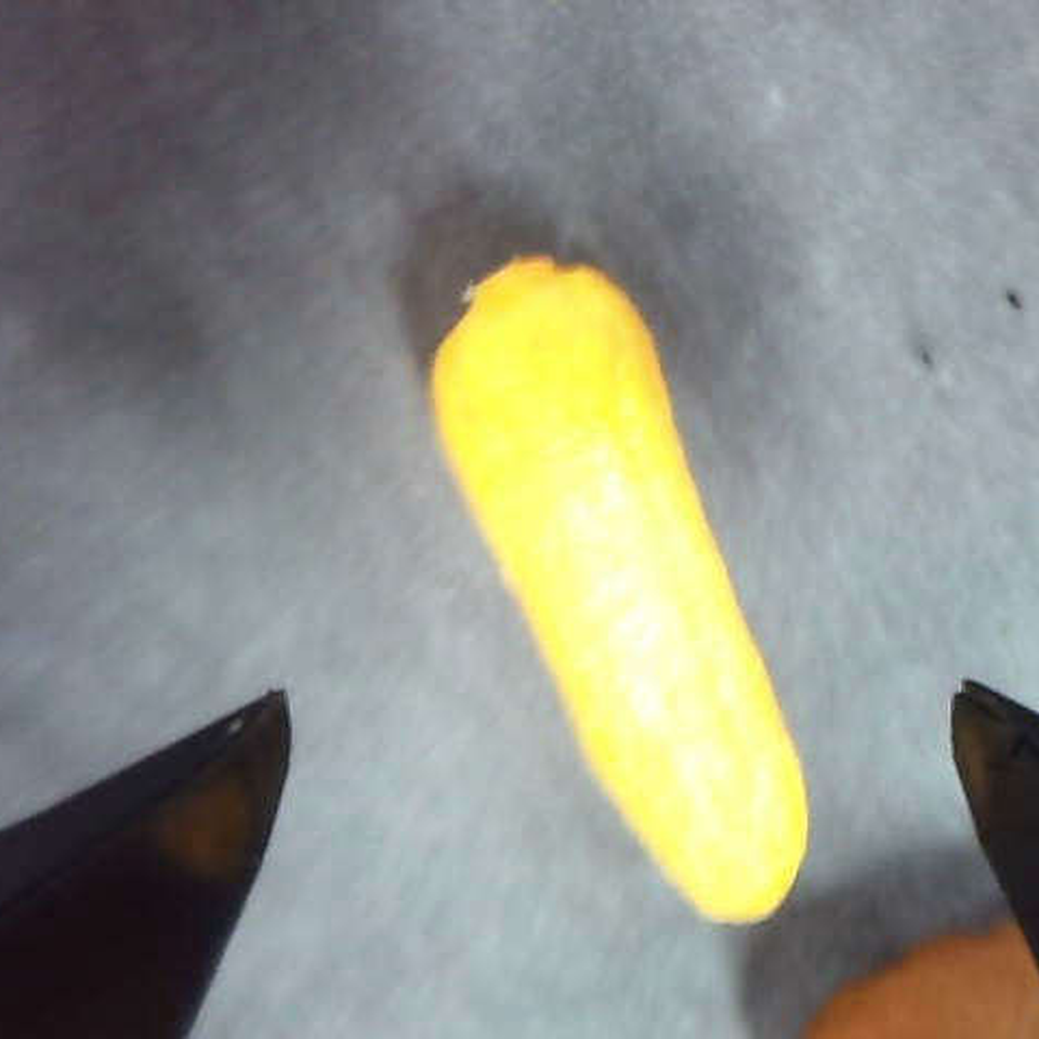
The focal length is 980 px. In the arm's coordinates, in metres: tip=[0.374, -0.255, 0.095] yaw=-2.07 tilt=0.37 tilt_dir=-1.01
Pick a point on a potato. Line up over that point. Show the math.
Potato: pixel (921, 1001)
Going straight down, the gripper lands at: (576, 658)
Offset right in the picture ≈ 0.083 m
Offset up in the picture ≈ -0.087 m
Picture right, in the arm's axes = (cos(yaw), sin(yaw)) = (cos(-2.07), sin(-2.07)) = (-0.479, -0.878)
Picture up, in the arm's axes = (-sin(yaw), cos(yaw)) = (0.878, -0.479)
Move = offset right * picture right + offset up * picture up = 0.083 * (-0.479, -0.878) + (-0.087) * (0.878, -0.479) = (-0.116, -0.031) m
Target = tip + move = (0.374, -0.255) + (-0.116, -0.031) = (0.258, -0.286) m
Distance to move = sqrt((-0.116)^2 + (-0.031)^2) = 0.120 m
Lined up before moving (within 0.02 m)? 0.120 >= 0.02, so no
